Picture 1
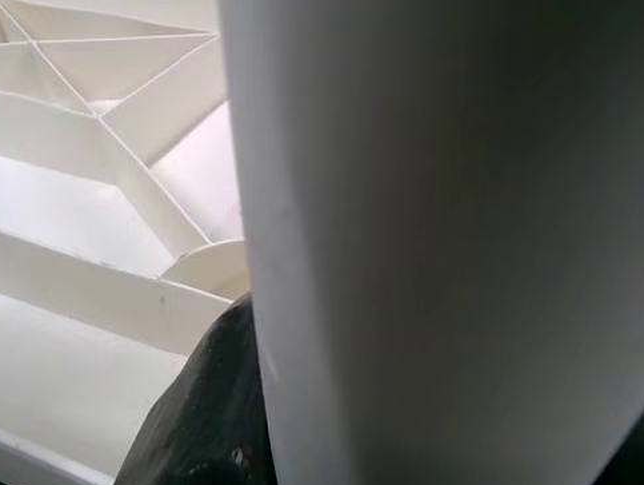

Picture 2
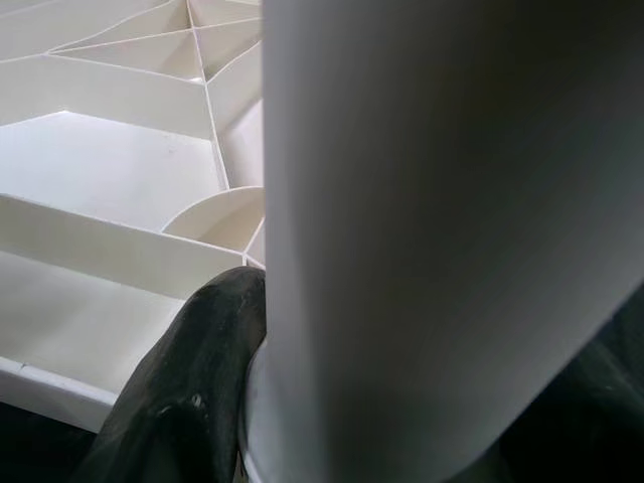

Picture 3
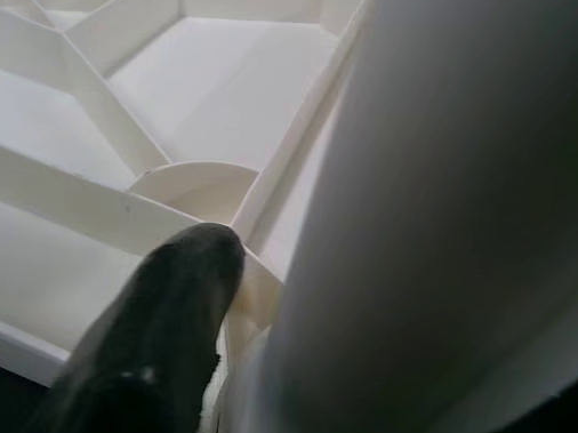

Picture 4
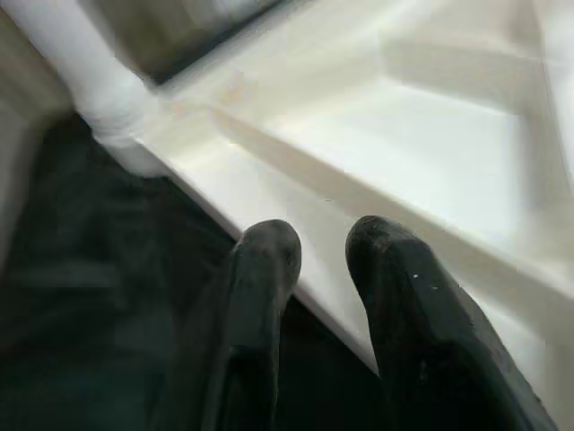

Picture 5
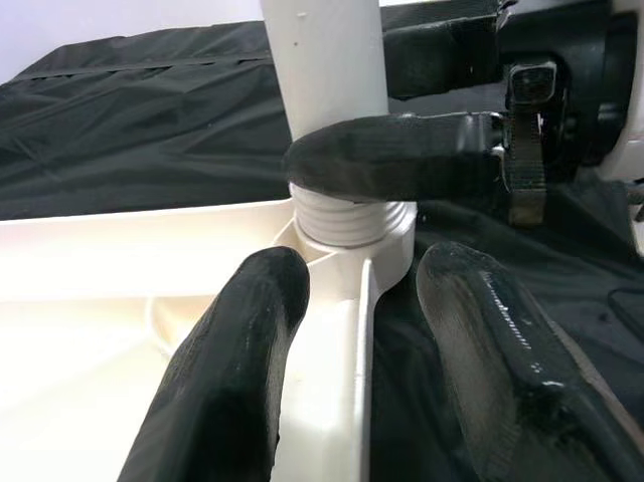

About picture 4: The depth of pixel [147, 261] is 216 millimeters.
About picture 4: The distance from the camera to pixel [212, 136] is 242 millimeters.
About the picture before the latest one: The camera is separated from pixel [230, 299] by 62 millimeters.
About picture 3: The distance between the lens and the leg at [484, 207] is 51 millimeters.
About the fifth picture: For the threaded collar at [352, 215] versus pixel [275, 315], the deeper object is the threaded collar at [352, 215].
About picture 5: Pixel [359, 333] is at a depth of 164 millimeters.
